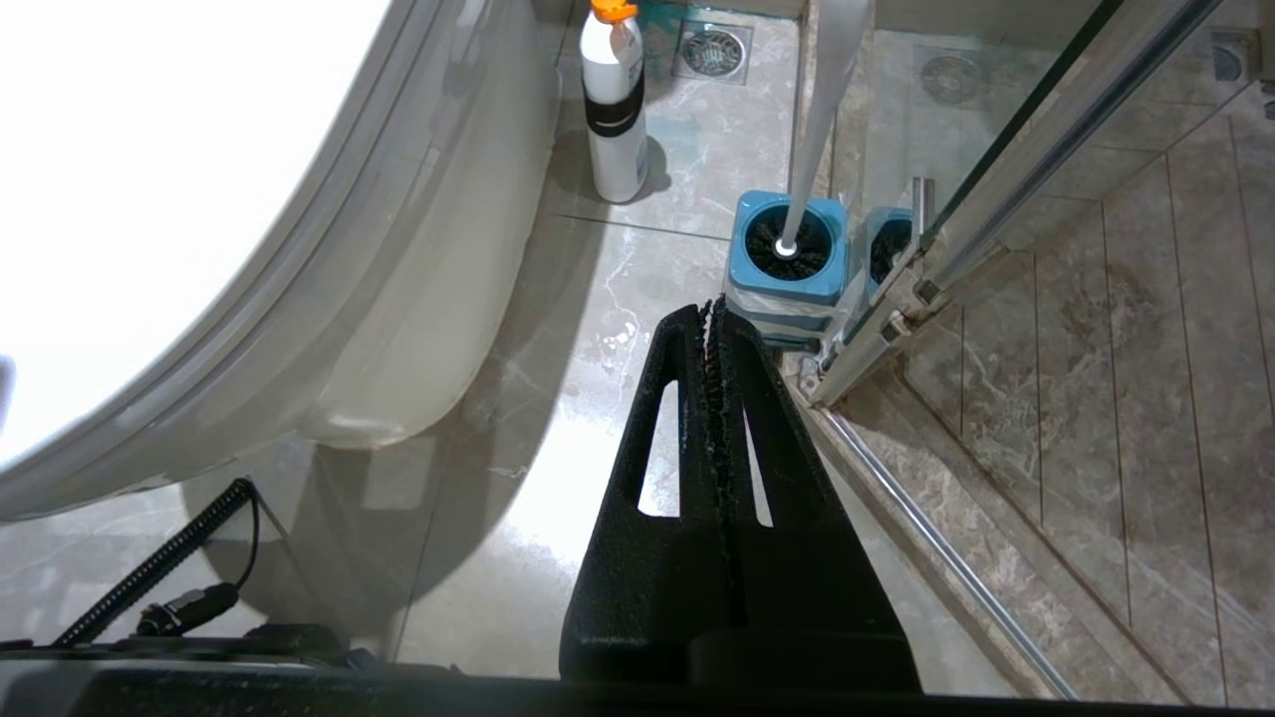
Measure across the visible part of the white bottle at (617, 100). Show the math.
Actual span ≈ 5.8 cm
Endpoints: (585, 102), (643, 99)
Apparent span = √((643 - 585)² + (102 - 99)²) = 58 px
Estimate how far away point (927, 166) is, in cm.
43.1
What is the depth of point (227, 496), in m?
0.669
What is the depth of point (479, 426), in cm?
68.9
